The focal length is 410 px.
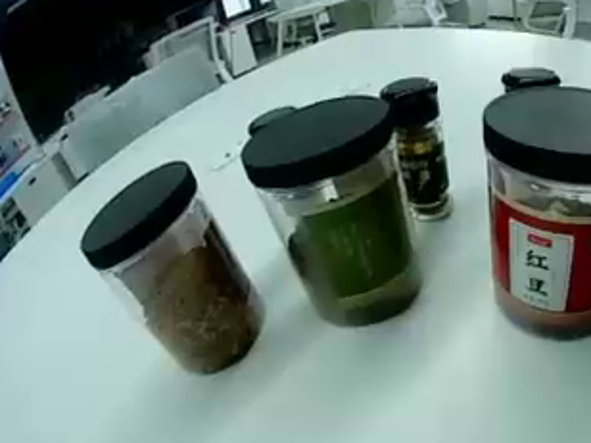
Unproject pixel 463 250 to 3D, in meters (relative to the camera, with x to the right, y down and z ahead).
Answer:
(0.118, 0.019, 0.269)

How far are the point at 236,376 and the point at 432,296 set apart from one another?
0.463 ft

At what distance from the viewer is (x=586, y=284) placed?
0.496 ft

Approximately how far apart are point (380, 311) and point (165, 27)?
361.9 centimetres

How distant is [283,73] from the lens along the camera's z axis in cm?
95.7

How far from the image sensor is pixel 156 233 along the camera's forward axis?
8.39 inches

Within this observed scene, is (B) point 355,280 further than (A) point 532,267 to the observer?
Yes

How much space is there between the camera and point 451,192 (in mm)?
331

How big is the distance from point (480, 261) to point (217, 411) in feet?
0.669

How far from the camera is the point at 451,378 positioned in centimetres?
19.3

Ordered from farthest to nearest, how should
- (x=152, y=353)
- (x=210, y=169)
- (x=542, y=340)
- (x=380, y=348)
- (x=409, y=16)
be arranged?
(x=409, y=16), (x=210, y=169), (x=152, y=353), (x=380, y=348), (x=542, y=340)

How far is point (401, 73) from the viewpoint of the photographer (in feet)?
2.189

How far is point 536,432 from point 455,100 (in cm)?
45.6

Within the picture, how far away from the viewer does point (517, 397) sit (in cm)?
16.7

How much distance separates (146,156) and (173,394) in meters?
0.655

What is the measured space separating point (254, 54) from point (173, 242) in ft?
18.563

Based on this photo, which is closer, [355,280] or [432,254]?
[355,280]

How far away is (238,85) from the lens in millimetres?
1036

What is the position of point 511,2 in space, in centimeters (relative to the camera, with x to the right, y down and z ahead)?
(225.6, -283.4, 394.1)

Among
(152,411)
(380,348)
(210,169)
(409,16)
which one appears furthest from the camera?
(409,16)

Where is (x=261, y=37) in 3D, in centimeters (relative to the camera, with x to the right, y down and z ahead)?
(-68.8, -268.7, 555.6)

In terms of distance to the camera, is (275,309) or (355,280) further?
(275,309)

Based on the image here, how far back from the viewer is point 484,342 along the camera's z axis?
202 millimetres
